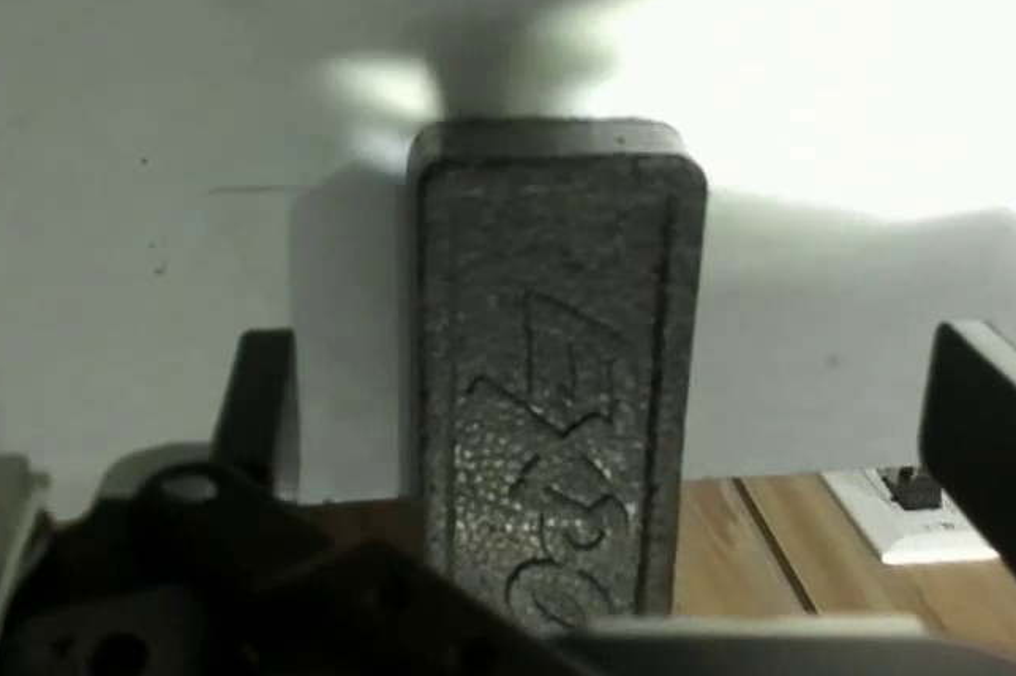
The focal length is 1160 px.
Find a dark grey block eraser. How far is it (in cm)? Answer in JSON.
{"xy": [561, 311], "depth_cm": 21.8}
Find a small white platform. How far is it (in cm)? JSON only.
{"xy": [32, 122], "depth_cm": 22.6}
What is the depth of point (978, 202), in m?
0.228
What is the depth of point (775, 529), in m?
0.709
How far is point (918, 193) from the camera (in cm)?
22.7
